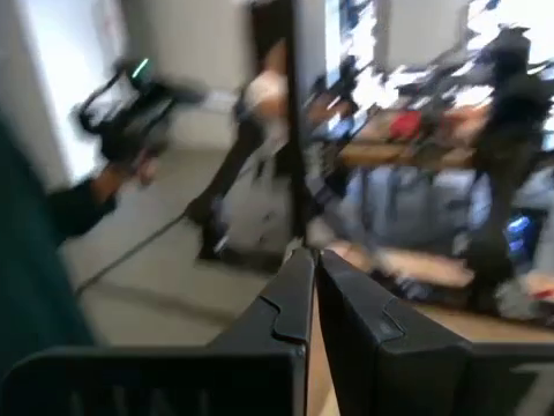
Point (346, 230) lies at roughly 74.8 cm from the camera.
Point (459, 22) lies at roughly 306.5 cm from the camera.
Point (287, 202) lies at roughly 76.1 cm from the camera.
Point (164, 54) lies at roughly 407.4 cm from the camera.
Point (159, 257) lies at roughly 290.9 cm from the camera.
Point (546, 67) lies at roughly 41.2 cm from the camera.
